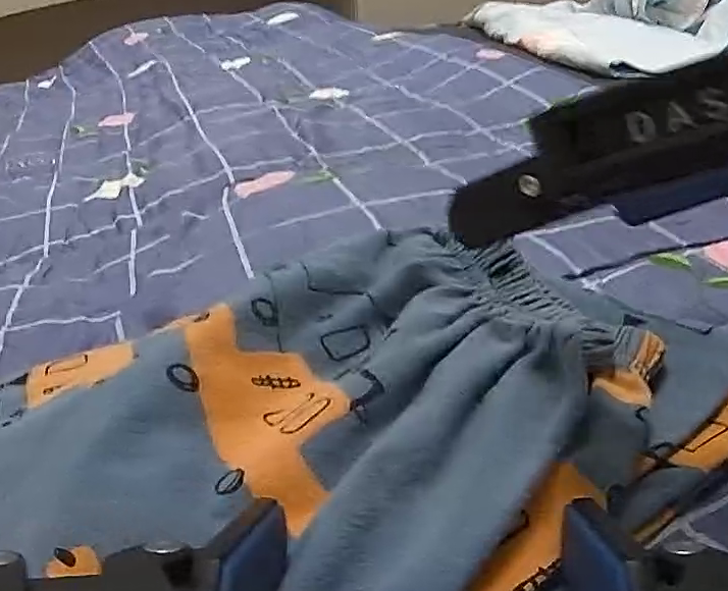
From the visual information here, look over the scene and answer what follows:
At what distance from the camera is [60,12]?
66.79 inches

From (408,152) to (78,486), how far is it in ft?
1.256

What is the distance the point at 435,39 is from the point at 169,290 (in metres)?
0.584

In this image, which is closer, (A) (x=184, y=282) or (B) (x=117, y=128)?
(A) (x=184, y=282)

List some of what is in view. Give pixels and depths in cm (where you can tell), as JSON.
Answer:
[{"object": "light blue garment", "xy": [681, 7], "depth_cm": 111.1}, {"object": "gathered elastic waistband", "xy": [518, 282]}, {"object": "purple checked quilt", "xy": [8, 201], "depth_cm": 55.2}, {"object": "pants", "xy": [416, 425]}]

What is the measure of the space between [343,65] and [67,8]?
1.213 meters

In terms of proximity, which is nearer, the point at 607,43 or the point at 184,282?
the point at 184,282

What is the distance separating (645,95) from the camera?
133 mm

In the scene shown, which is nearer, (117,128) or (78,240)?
(78,240)

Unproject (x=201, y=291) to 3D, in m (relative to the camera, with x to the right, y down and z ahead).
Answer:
(-0.074, -0.002, 0.341)

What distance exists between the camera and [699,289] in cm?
29.6

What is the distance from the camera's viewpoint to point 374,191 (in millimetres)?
428

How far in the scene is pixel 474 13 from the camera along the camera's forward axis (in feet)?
4.353

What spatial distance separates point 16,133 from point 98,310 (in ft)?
1.759

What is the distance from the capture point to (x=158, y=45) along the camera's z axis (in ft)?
3.556

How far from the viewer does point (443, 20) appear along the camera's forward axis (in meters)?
1.939

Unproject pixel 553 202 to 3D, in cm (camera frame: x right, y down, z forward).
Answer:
(4.0, -2.0, 15.7)

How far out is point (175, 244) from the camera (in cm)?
40.4
